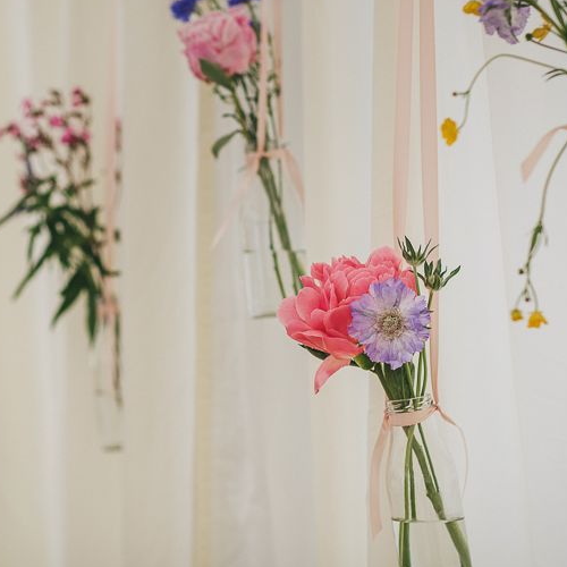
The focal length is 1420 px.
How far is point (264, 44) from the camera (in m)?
1.20
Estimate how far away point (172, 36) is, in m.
1.39
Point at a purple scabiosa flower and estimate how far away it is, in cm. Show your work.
Location: (390, 322)
Opposite edges: (384, 280), (396, 369)
Size in pixels = √((396 − 384)² + (369 − 280)²) = 90 px
Physical size ≈ 6.0 cm
Depth = focal length × physical size / size in pixels = 1420 × 6.0 / 90 = 94.7 cm
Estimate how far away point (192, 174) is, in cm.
138.3
